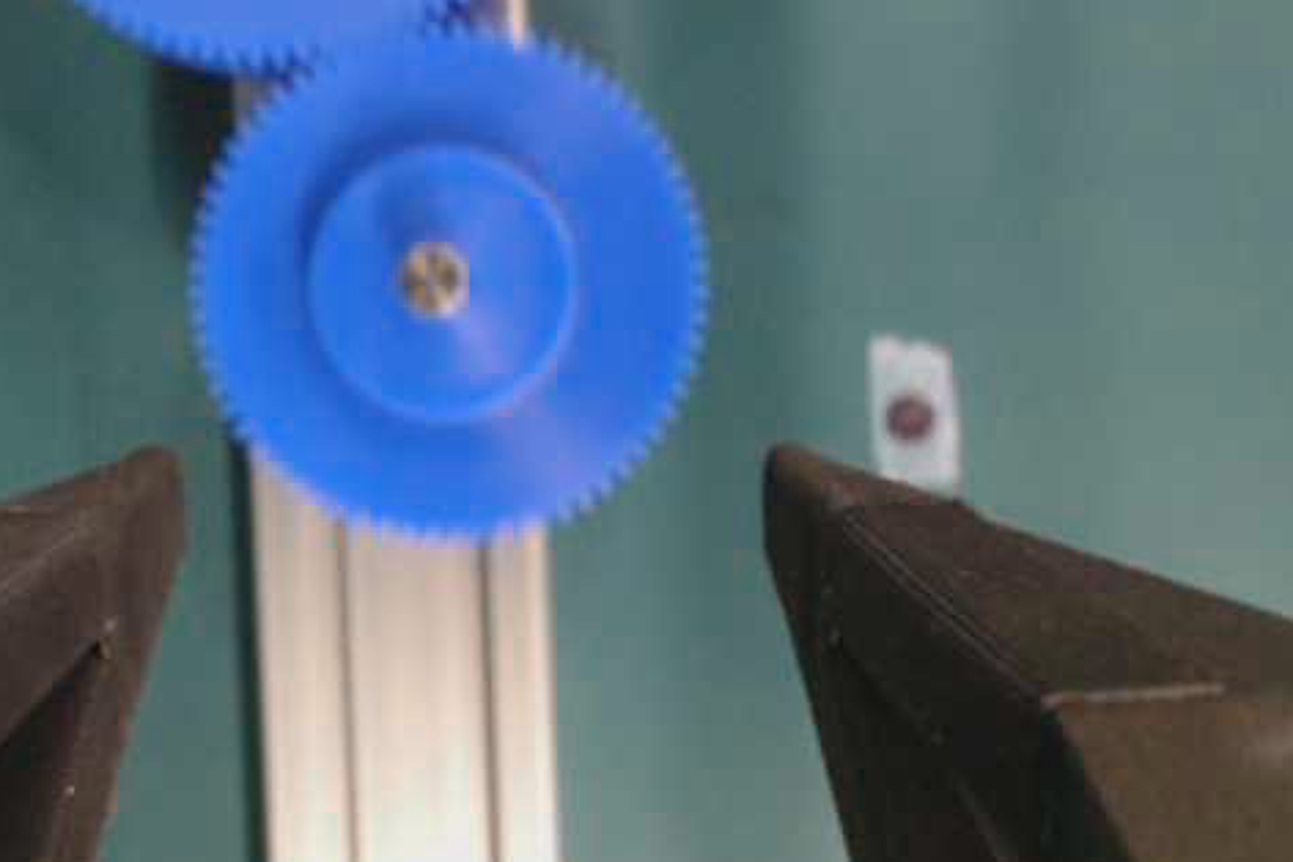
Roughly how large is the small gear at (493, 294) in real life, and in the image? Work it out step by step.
Real size ≈ 10.0 cm
Edges: (202, 226), (699, 343)
Size in the image = sqrt((699 - 202)^2 + (343 - 226)^2) = 511 px
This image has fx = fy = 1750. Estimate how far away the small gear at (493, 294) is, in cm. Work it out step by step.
Depth = focal length * real size / size in the image = 1750 * 10.0 / 511 = 34.2 cm
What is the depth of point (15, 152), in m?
0.399
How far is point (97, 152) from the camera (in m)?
0.398
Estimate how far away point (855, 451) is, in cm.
39.4
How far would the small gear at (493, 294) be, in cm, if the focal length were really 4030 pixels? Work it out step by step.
Depth = focal length * real size / size in the image = 4030 * 10.0 / 511 = 78.9 cm
